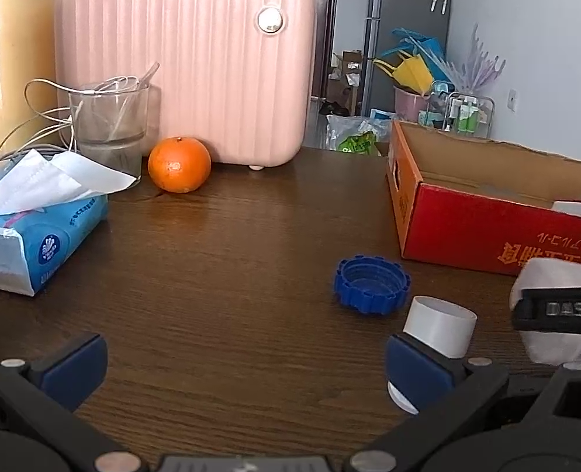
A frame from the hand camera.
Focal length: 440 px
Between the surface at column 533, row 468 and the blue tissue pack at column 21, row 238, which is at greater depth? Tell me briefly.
Looks like the blue tissue pack at column 21, row 238.
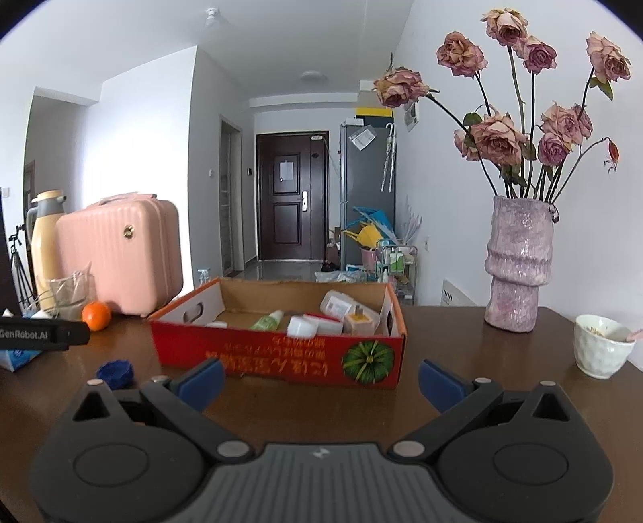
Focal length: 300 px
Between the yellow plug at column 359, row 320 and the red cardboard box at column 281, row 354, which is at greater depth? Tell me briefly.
Looks like the yellow plug.
